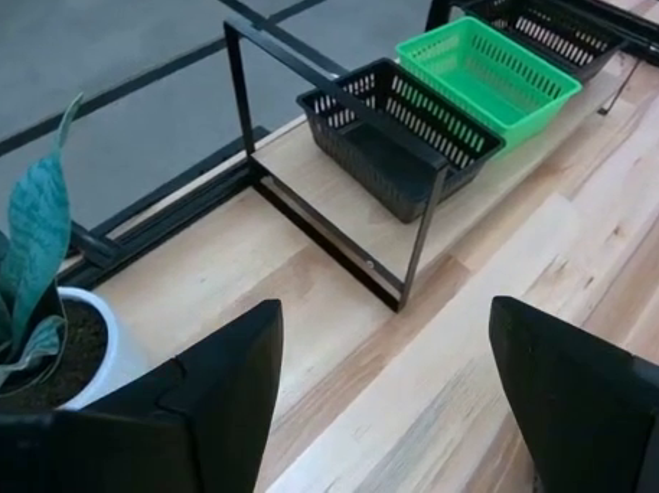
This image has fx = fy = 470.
Imagine the robot picked up the black basket near (354,153) and placed it at the potted plant near (0,340). Would it have moved the object closer to the camera or farther from the camera?
closer

In the wrist camera image, does the white pot near (126,365) need to be moved right or left to be at the potted plant near (0,340)?
left

To get the black basket near (354,153) over to the white pot near (126,365), would it have to go right or left in the image?
left

Should the potted plant near (0,340) go down or up in the frame in order to reach the black basket near (354,153)?
up

In this photo, would you say the black basket near (354,153) is down or up from the white pot near (126,365)?
up

After a forward step of 0.08 m, would the gripper's fingertips sit short of the white pot near (126,365)?
yes

